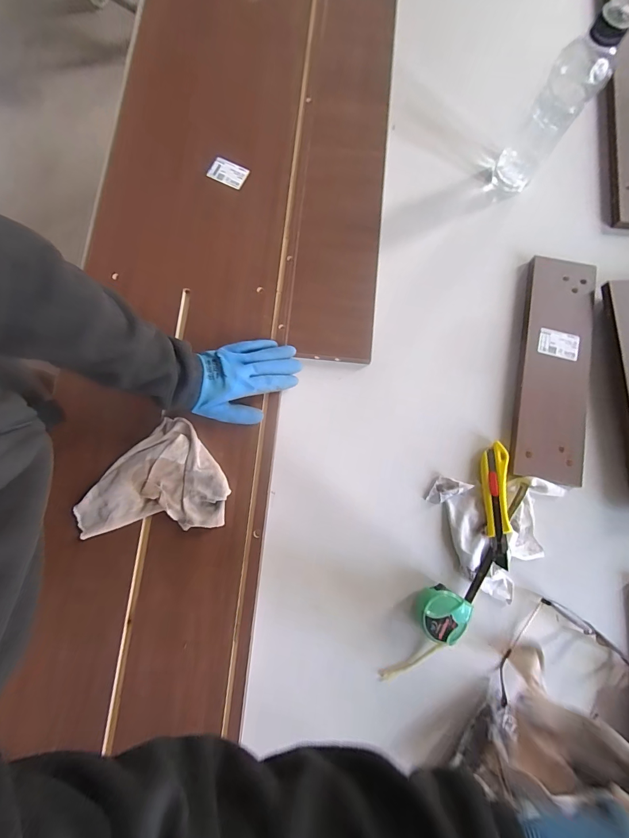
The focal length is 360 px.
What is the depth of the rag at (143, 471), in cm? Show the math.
Edge pixels: (72, 508), (225, 508)
Real size across the view ≈ 21.4 cm
Apparent size = 225 - 72 = 153 px
Distance from the camera = focal length × real size / apparent size = 360 × 21.4 / 153 = 50.4 cm
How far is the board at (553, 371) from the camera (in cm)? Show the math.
Edge pixels: (562, 260), (546, 481)
Real size across the view ≈ 34.3 cm
Apparent size = √((562 - 546)² + (481 - 260)²) = 222 px
Distance from the camera = focal length × real size / apparent size = 360 × 34.3 / 222 = 55.6 cm
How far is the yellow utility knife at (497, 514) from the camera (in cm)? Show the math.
Edge pixels: (494, 442), (499, 567)
Real size across the view ≈ 17.7 cm
Apparent size = √((499 - 494)² + (567 - 442)²) = 125 px
Distance from the camera = focal length × real size / apparent size = 360 × 17.7 / 125 = 51.0 cm
